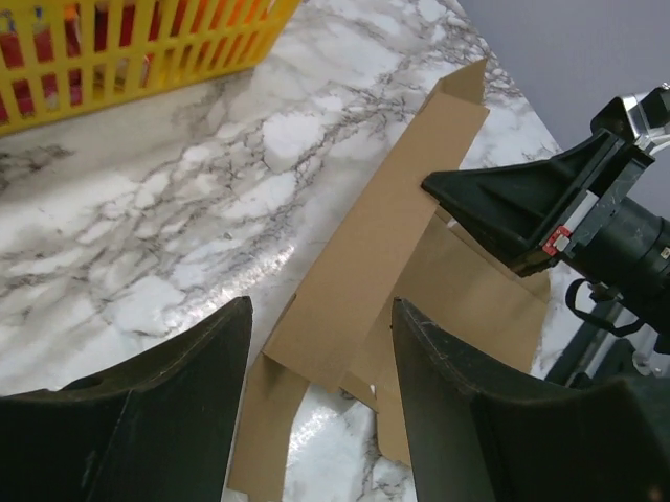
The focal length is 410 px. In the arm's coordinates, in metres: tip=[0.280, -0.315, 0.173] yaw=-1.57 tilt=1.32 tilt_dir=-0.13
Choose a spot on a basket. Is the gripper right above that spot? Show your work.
Basket: at (82, 56)
Where the gripper would land: (223, 366)
Gap right in the image: about -0.115 m
Gap up in the image: about 0.155 m
Image right, in the arm's axes = (cos(yaw), sin(yaw)) = (cos(-1.57), sin(-1.57)) = (0.001, -1.000)
Image up, in the arm's axes = (-sin(yaw), cos(yaw)) = (1.000, 0.001)
Move = gap right * image right + gap up * image up = -0.115 * (0.001, -1.000) + 0.155 * (1.000, 0.001) = (0.155, 0.115) m
Goal = tip + move = (0.280, -0.315) + (0.155, 0.115) = (0.435, -0.200) m
Length of the move = sqrt(0.155^2 + 0.115^2) = 0.193 m
Lined up (within 0.02 m)? 0.193 >= 0.02, so no
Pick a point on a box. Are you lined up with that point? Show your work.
Box: at (394, 246)
Where the gripper would land: (223, 366)
Gap right in the image: about 0.079 m
Gap up in the image: about 0.068 m
Image right, in the arm's axes = (cos(yaw), sin(yaw)) = (cos(-1.57), sin(-1.57)) = (0.001, -1.000)
Image up, in the arm's axes = (-sin(yaw), cos(yaw)) = (1.000, 0.001)
Move = gap right * image right + gap up * image up = 0.079 * (0.001, -1.000) + 0.068 * (1.000, 0.001) = (0.068, -0.079) m
Goal = tip + move = (0.280, -0.315) + (0.068, -0.079) = (0.348, -0.394) m
Length of the move = sqrt(0.068^2 + (-0.079)^2) = 0.104 m
Lined up (within 0.02 m)? 0.104 >= 0.02, so no
